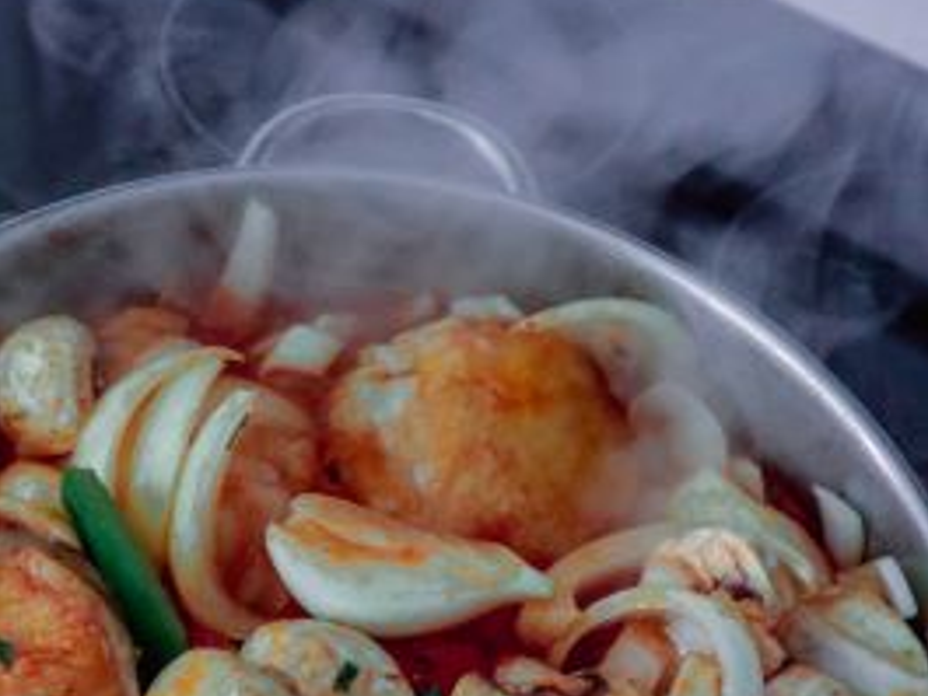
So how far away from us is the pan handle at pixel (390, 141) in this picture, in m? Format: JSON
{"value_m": 0.777}

